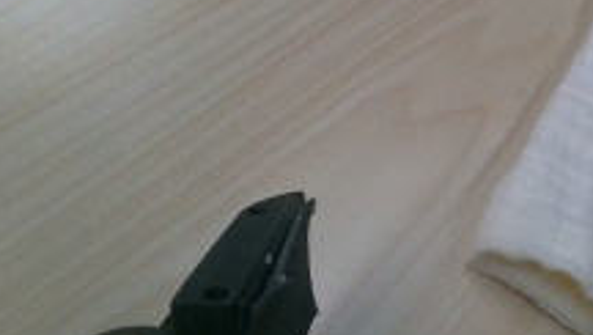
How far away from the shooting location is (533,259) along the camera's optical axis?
13.0cm

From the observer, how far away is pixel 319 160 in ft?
0.532

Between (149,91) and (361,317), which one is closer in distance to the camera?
(361,317)

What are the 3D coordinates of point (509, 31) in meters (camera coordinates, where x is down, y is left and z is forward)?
(-0.045, -0.069, 0.188)

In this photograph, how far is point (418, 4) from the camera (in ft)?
0.637

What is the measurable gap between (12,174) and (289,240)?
0.099 meters

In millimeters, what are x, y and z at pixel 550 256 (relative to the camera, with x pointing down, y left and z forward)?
(20, -58, 128)

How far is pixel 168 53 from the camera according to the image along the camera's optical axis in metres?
0.182

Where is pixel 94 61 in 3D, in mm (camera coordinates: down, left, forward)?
(-29, 55, 181)

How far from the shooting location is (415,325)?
13.7 centimetres

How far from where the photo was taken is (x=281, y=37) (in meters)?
0.186

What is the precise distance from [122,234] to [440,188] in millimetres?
80

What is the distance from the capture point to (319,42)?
0.185m

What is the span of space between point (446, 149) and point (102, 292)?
9.3cm

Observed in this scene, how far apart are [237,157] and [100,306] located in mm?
49

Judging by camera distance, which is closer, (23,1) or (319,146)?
(319,146)

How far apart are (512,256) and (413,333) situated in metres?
0.030

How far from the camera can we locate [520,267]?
0.135 meters

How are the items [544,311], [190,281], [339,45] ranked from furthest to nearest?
1. [339,45]
2. [544,311]
3. [190,281]

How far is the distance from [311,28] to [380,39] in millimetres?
21

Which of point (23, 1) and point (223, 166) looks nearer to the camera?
point (223, 166)

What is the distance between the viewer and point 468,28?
0.618 ft

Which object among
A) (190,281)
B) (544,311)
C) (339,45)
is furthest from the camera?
(339,45)
